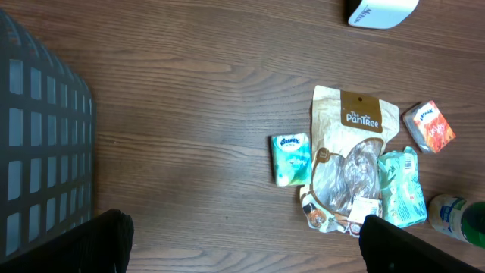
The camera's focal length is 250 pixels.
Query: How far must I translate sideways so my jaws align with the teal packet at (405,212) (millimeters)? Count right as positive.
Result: 255
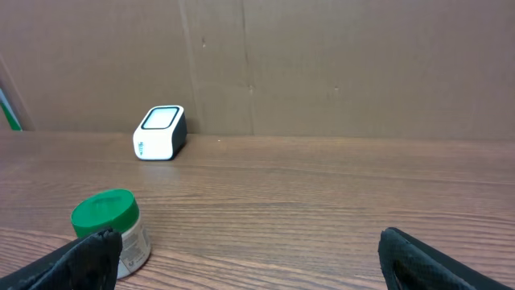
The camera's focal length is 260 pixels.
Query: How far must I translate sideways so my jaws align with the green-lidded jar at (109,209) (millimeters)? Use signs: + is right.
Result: -161
